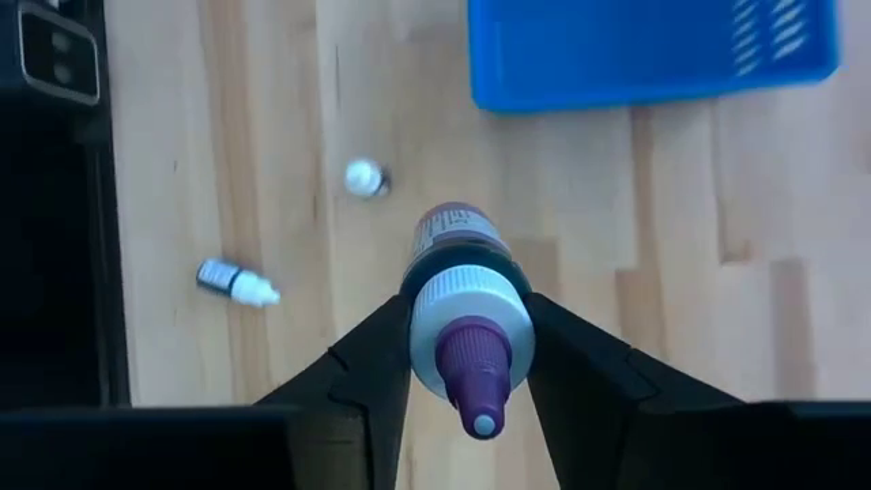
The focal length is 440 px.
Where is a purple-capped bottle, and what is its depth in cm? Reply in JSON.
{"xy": [472, 338], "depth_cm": 8.6}
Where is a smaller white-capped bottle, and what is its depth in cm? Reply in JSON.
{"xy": [227, 279], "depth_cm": 25.5}
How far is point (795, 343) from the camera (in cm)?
23.9
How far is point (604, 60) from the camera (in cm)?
24.6
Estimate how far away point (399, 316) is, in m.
0.091
